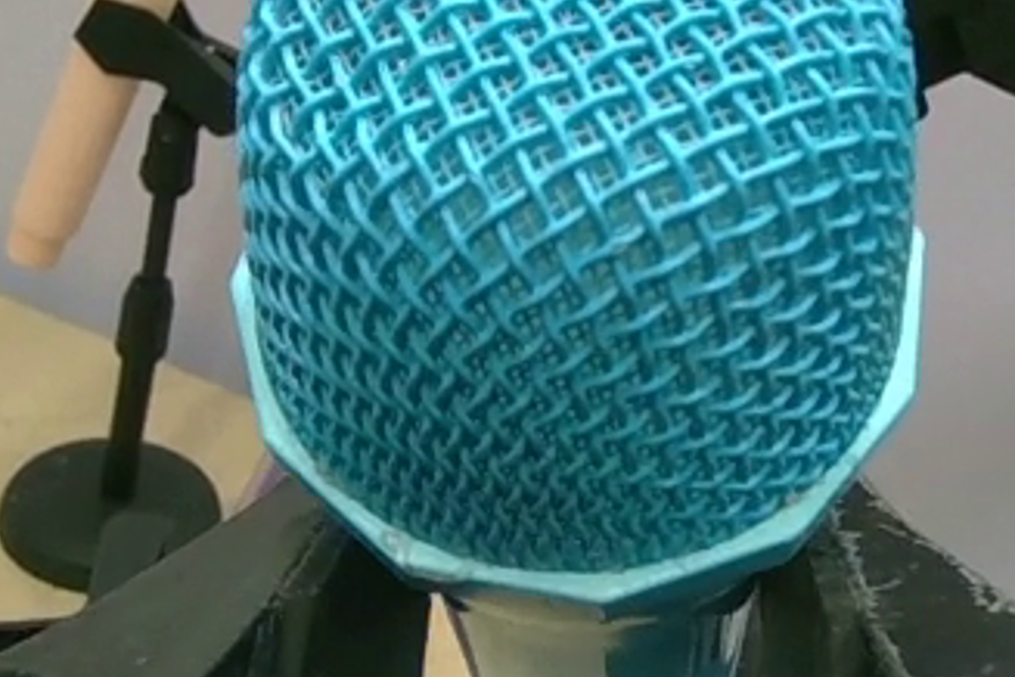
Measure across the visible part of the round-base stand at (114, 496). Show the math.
Actual size ~ 10.3 cm
Edge pixels: (6, 551), (186, 461)
Size in the image = sqrt((186 - 6)**2 + (551 - 461)**2) = 201 px
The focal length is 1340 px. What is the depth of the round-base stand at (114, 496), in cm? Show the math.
Depth = focal length * actual size / size in the image = 1340 * 10.3 / 201 = 68.7 cm
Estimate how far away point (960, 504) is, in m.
0.793
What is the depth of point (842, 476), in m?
0.087
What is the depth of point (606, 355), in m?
0.073
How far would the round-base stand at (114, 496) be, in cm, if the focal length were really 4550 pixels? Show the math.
Depth = focal length * actual size / size in the image = 4550 * 10.3 / 201 = 233.2 cm
